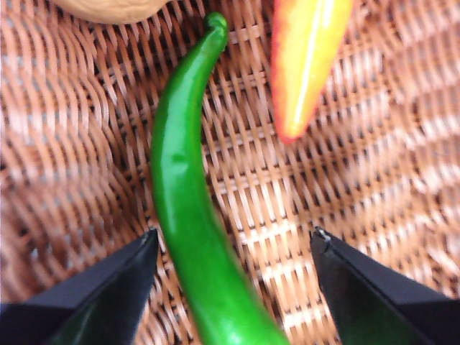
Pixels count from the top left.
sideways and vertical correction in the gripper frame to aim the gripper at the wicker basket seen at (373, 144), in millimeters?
71 millimeters to the right, 27 millimeters up
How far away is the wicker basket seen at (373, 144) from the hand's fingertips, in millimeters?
89 millimeters
